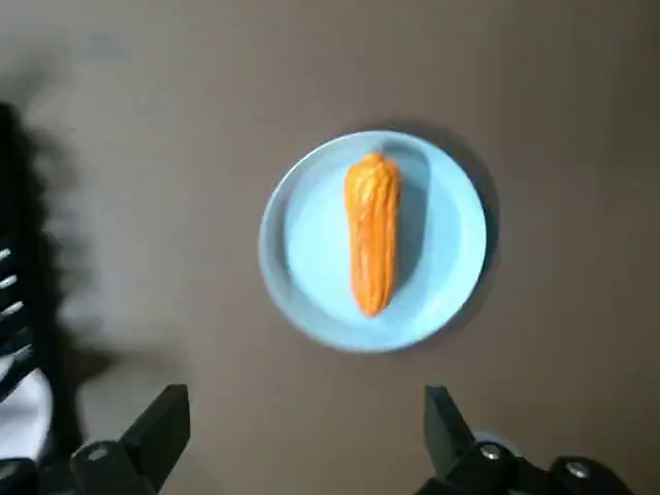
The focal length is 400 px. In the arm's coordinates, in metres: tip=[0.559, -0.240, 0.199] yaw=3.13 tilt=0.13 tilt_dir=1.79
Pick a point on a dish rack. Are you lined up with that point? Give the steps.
Dish rack: at (20, 351)
Going straight down, the gripper lands at: (315, 257)
Gap right in the picture ~ -0.247 m
Gap up in the picture ~ -0.070 m
Picture right, in the arm's axes = (cos(yaw), sin(yaw)) = (cos(3.13), sin(3.13)) = (-1.000, 0.012)
Picture up, in the arm's axes = (-sin(yaw), cos(yaw)) = (-0.012, -1.000)
Move = gap right * picture right + gap up * picture up = -0.247 * (-1.000, 0.012) + (-0.070) * (-0.012, -1.000) = (0.248, 0.067) m
New position = tip + move = (0.559, -0.240) + (0.248, 0.067) = (0.807, -0.173) m
Length of the move = sqrt(0.248**2 + 0.067**2) = 0.257 m
Lined up (within 0.02 m)? 0.257 >= 0.02, so no
